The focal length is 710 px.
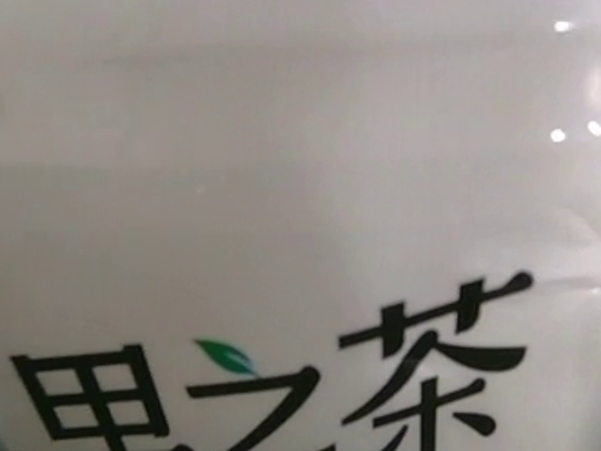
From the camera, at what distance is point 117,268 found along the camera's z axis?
1.74 inches

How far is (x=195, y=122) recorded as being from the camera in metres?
0.04

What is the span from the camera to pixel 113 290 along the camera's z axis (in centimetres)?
4.5

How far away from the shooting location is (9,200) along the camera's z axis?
0.05m

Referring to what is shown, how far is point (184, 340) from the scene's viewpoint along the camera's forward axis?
1.79 inches

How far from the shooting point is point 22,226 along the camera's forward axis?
45 millimetres

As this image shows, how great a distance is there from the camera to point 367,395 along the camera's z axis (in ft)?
0.15

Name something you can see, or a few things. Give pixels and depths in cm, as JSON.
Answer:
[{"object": "white label", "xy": [291, 413], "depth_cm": 4.6}, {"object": "yellow-green bottle", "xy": [309, 213], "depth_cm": 4.3}]

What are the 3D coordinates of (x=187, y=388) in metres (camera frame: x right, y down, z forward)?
(-0.007, 0.011, 0.047)

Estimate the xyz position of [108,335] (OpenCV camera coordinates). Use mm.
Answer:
(-12, 7, 46)

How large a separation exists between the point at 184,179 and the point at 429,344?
0.02 m

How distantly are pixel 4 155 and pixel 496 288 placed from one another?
33mm

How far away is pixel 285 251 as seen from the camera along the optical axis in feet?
0.14
